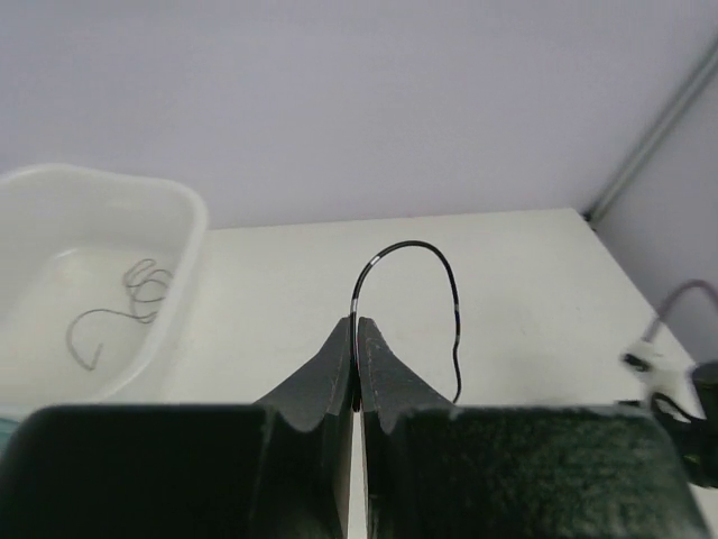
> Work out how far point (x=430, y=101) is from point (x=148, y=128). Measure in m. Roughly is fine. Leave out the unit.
0.42
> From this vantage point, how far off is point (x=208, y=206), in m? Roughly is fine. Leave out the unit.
0.75
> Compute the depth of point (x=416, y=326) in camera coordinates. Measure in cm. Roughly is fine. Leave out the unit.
72
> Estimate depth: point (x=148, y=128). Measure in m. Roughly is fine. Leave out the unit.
0.62
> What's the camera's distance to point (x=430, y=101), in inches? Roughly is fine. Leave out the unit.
27
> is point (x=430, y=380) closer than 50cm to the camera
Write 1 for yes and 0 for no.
0
